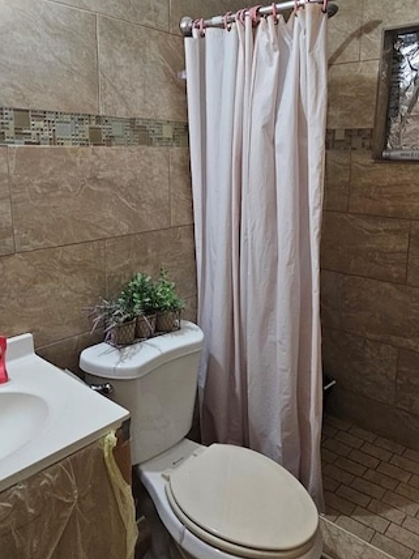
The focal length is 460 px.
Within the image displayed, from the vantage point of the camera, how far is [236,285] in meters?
1.74

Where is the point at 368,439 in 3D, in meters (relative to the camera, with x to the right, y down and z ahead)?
(0.77, 0.75, 2.24)

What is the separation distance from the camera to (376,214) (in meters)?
2.08

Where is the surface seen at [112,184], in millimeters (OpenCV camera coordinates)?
(-320, -323, 1512)

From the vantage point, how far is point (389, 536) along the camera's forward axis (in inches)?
66.2

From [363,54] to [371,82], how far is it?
0.14 meters

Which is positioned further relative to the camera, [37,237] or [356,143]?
[356,143]

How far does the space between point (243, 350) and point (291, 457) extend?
0.43m

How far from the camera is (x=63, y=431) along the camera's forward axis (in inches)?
40.2

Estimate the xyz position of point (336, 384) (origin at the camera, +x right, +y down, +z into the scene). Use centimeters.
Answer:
(65, 52, 237)

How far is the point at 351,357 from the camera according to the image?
230cm

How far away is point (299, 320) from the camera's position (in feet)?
5.39

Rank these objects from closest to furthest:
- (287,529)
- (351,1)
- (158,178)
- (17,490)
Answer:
(17,490) → (287,529) → (158,178) → (351,1)

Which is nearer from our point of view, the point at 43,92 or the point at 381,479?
the point at 43,92

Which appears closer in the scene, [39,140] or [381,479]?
[39,140]

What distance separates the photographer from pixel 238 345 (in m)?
1.81

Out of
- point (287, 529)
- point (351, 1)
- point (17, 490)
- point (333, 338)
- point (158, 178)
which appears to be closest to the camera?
point (17, 490)

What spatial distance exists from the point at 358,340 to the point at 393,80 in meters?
1.22

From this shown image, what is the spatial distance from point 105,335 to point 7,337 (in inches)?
12.1

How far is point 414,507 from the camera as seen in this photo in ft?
5.99

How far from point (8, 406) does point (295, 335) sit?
93cm

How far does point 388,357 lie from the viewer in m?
2.17

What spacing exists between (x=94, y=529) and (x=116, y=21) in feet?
4.66
